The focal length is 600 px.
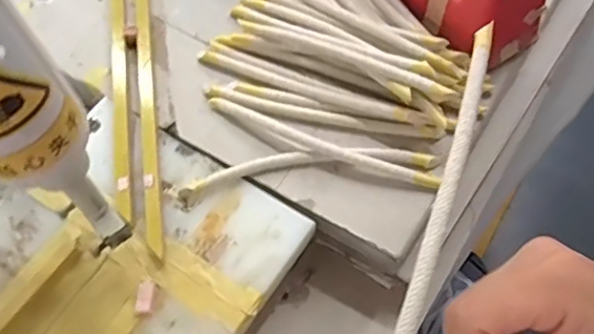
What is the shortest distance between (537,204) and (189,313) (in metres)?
1.031

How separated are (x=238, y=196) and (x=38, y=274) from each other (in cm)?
14.3

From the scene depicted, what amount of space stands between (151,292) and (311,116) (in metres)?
0.172

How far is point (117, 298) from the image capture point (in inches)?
16.04

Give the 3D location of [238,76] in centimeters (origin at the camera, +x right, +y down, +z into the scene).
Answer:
(-4.6, -7.2, 48.7)

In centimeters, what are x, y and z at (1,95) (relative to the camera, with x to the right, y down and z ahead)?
(-11.5, -2.8, 24.6)

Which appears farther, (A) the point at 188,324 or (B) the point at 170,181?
(B) the point at 170,181

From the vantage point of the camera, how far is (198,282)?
16.22 inches

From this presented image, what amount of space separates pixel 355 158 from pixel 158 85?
0.560ft

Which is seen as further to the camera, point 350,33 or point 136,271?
point 350,33

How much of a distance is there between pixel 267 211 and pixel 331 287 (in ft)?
0.274

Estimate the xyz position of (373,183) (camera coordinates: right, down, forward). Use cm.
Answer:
(5.7, 1.2, 43.8)

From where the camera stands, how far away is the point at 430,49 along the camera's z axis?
1.474 feet

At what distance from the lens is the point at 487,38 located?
0.323m

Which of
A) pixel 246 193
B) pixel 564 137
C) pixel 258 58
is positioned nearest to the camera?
pixel 246 193

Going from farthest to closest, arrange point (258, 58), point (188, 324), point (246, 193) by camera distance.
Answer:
point (258, 58) > point (246, 193) > point (188, 324)

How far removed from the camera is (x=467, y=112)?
0.301 meters

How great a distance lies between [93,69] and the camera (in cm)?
50.0

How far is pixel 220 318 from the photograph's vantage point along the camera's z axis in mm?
400

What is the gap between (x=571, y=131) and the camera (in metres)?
1.204

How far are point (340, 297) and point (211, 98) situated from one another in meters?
0.183

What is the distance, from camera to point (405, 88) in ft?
1.393
